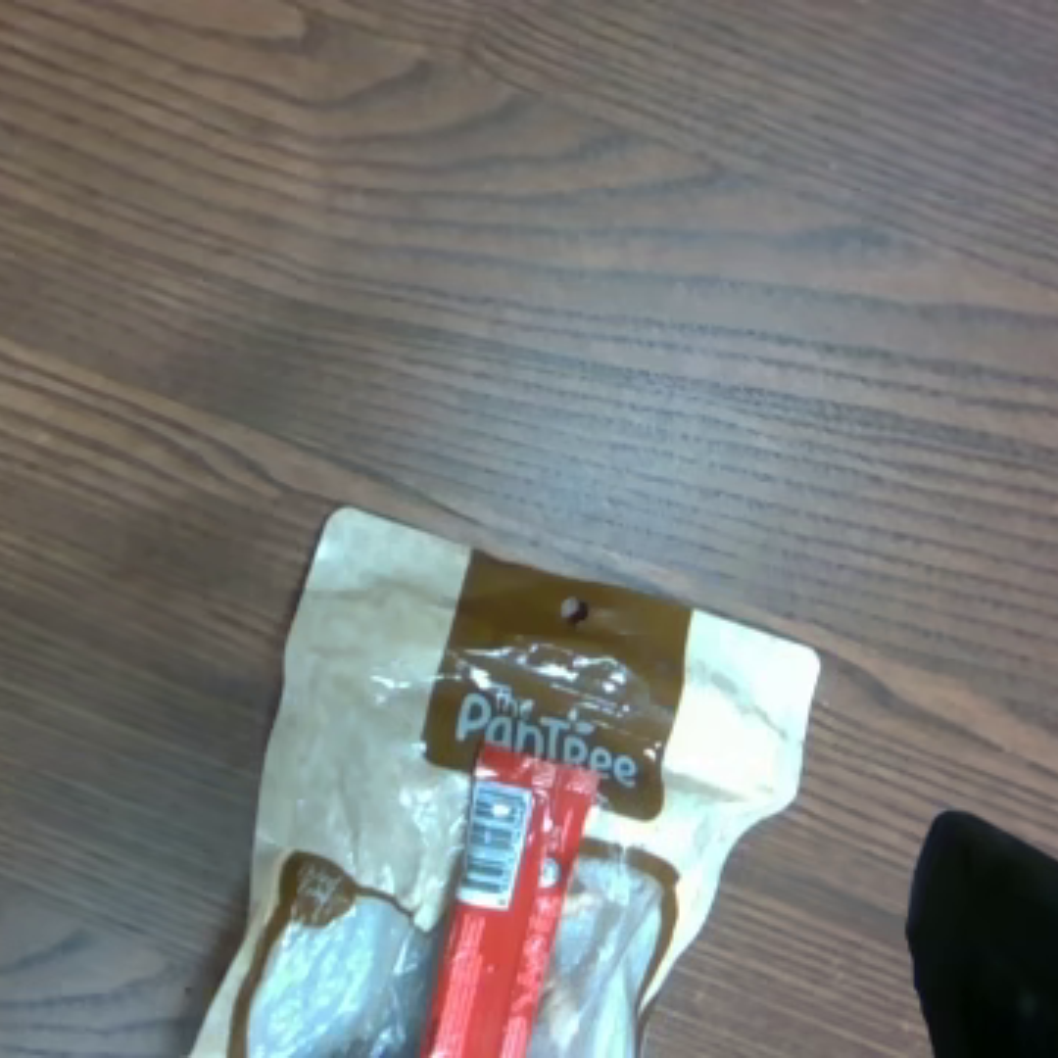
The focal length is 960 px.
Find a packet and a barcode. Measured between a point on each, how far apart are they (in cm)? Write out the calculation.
Packet: at (459, 650), depth ~ 27.0 cm
Barcode: at (498, 803), depth ~ 25.8 cm
Gap in the image plane ~ 4.1 cm
Depth gap = 27.0 - 25.8 = 1.2 cm
Distance = sqrt(gap in the image plane**2 + depth gap**2) = sqrt(4.1**2 + 1.2**2) = 4.3 cm
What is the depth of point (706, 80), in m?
0.28
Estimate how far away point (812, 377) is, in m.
0.29
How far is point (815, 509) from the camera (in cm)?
28.8
